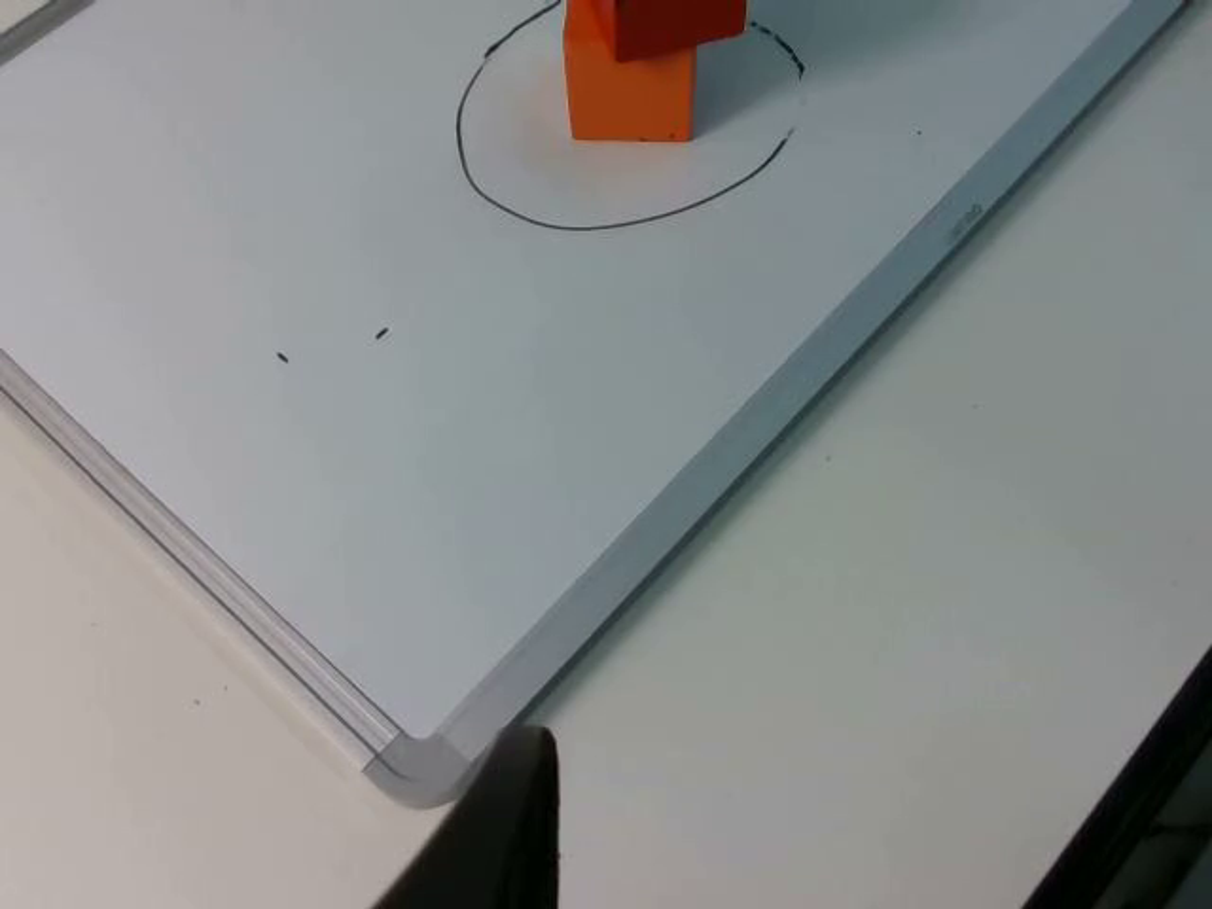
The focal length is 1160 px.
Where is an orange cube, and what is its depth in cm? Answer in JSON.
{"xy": [641, 99], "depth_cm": 45.5}
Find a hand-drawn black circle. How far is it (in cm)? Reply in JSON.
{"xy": [767, 33], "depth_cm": 50.0}
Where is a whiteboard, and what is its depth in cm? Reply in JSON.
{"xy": [419, 421], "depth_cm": 42.4}
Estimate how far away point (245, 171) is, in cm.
48.2
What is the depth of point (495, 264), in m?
0.452
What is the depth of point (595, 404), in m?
0.424
